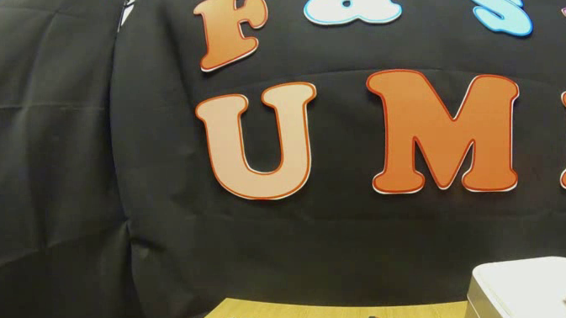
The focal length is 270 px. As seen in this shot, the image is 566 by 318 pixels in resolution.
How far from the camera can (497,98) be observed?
45.4cm

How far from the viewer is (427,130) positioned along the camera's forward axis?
50.7cm

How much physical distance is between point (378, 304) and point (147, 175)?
2.406 feet

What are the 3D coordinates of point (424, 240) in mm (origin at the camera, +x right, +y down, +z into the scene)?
(313, 193, 510)

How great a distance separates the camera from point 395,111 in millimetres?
530

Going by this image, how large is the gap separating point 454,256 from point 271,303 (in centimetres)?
49.7

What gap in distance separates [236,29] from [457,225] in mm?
782

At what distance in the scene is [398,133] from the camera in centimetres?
52.6

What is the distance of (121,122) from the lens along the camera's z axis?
732 mm

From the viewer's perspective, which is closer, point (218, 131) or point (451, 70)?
point (451, 70)

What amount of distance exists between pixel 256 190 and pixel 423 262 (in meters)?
0.44

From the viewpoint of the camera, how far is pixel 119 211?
705 millimetres

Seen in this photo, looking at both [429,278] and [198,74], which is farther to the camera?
[198,74]

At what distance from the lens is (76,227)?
544 millimetres

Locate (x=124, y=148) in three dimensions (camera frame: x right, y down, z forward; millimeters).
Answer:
(-480, -57, 725)

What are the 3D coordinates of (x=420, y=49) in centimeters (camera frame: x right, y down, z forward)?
(29.6, -29.8, 50.9)

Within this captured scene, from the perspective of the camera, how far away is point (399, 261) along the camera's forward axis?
52.5cm

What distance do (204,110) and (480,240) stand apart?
769 mm

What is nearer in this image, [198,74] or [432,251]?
[432,251]

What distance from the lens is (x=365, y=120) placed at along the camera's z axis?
55.8 centimetres

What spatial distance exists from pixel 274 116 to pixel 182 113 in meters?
0.27
